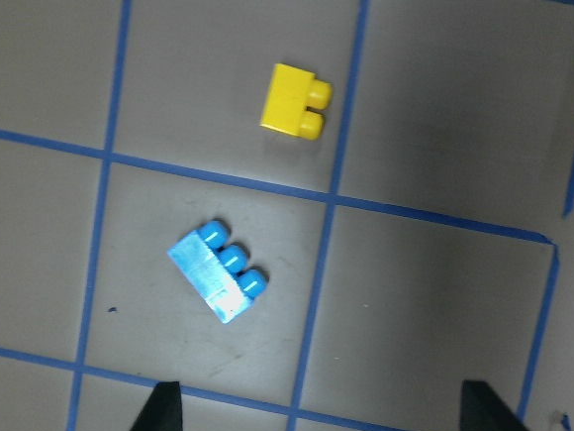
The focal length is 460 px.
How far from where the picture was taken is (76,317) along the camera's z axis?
0.498 metres

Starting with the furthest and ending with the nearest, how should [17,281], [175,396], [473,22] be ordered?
[17,281] > [473,22] > [175,396]

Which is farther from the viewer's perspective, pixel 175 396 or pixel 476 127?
pixel 476 127

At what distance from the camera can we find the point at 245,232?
48.6 cm

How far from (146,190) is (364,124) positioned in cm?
23.8

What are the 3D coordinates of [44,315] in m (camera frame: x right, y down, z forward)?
(-0.265, 0.109, 0.500)

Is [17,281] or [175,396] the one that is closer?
[175,396]

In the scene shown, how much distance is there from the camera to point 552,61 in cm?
46.3

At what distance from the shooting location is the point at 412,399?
49.2cm

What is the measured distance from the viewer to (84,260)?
494 mm

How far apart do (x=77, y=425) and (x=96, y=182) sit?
0.271m

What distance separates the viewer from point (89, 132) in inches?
19.06

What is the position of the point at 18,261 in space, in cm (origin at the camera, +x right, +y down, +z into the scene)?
(-29.1, 4.9, 49.6)

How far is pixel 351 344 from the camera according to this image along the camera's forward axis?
0.490 metres

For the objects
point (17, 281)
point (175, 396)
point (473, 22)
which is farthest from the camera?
point (17, 281)

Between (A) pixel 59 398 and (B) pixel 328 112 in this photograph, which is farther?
(A) pixel 59 398

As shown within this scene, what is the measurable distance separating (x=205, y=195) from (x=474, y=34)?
1.047ft

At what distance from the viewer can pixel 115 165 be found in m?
0.486

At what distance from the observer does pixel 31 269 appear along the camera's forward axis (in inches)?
19.54

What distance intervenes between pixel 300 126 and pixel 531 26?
25.4 cm

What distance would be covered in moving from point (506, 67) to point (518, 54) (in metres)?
0.017

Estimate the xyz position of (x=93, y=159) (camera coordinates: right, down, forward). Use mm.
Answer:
(-204, -60, 486)

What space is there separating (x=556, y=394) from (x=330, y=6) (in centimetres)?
47.2
